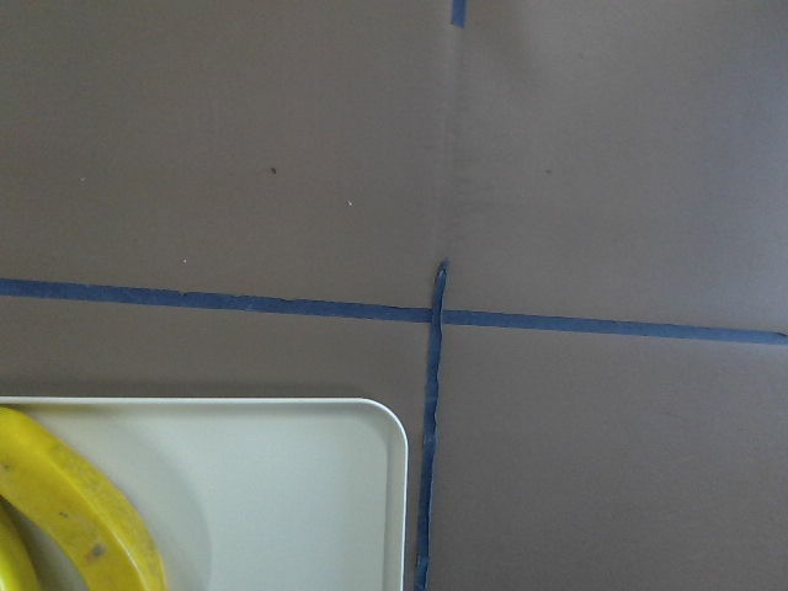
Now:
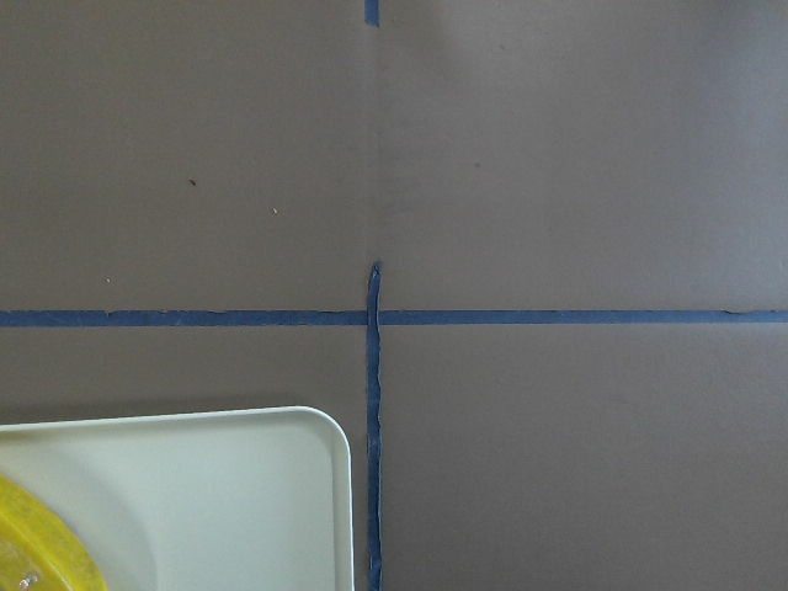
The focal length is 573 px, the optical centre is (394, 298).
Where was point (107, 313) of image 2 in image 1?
[181, 293]
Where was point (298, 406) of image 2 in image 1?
[360, 399]
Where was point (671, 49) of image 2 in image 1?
[744, 69]
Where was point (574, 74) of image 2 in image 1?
[648, 87]
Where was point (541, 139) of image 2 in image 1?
[612, 150]
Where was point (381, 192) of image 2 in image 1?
[453, 192]
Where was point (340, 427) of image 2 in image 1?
[399, 422]
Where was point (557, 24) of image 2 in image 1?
[635, 36]
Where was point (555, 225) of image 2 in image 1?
[620, 237]
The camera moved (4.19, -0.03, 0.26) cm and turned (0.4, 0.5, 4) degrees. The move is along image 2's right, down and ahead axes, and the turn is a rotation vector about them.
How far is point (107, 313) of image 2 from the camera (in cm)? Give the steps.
Match in image 1: (181, 293)
Lens distortion: small
With the camera's turn undone = (181, 293) rotated by (-0.4, -0.5, -4) degrees = (176, 312)
Disparity in x = 176 − 107 = 69 px
Pixels from centre = 176 − 394 = -218 px
Depth = (focal length × move right − pixels from centre × move ahead) ÷ disparity = (573 × 4.19 − (-218) × 0.26) ÷ 69 = (2400.87 − (-56.68)) ÷ 69 = 2457.55 ÷ 69 = 35.6 cm
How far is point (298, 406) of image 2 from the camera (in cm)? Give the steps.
Match in image 1: (360, 399)
Lens distortion: small
With the camera's turn undone = (360, 399) rotated by (-0.4, -0.5, -4) degrees = (362, 405)
Disparity in x = 362 − 298 = 64 px
Pixels from centre = 362 − 394 = -32 px
Depth = (focal length × move right − pixels from centre × move ahead) ÷ disparity = (573 × 4.19 − (-32) × 0.26) ÷ 64 = (2400.87 − (-8.32)) ÷ 64 = 2409.19 ÷ 64 = 37.6 cm
